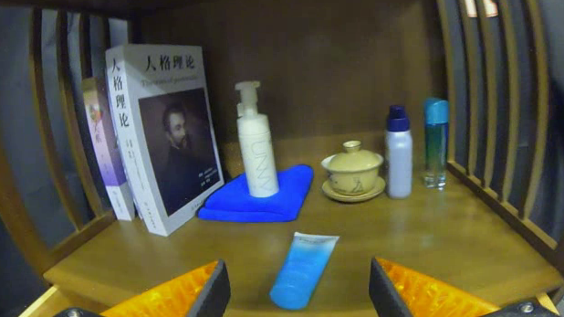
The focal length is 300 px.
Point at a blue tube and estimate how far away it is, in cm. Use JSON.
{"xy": [289, 301], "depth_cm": 19.7}
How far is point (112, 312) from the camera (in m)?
0.079
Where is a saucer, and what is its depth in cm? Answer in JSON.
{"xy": [334, 194], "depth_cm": 39.1}
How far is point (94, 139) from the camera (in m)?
0.351
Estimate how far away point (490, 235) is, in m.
0.254
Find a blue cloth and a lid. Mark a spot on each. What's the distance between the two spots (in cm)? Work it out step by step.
Blue cloth: at (233, 206), depth ≈ 38.0 cm
Lid: at (354, 160), depth ≈ 37.7 cm
Gap in the image plane ≈ 17.2 cm
Depth gap = 38.0 − 37.7 = 0.3 cm
Distance = √(gap in the image plane² + depth gap²) = √(17.2² + 0.3²) = 17.2 cm
